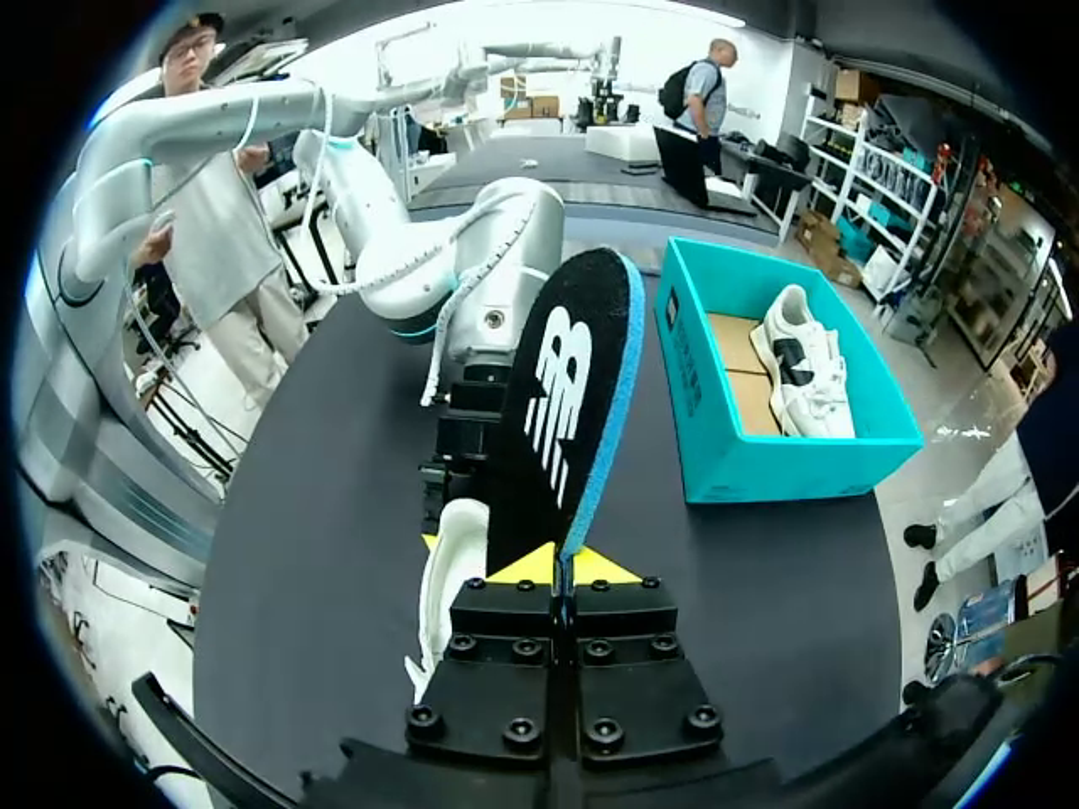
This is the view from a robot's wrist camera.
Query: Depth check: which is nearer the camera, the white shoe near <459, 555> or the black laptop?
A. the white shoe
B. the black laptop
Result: A
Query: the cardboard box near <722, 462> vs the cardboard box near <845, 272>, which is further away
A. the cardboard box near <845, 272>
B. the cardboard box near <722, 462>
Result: A
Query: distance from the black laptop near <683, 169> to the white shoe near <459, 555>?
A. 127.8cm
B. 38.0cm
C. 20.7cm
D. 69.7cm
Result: A
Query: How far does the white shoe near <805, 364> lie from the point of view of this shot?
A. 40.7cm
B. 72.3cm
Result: A
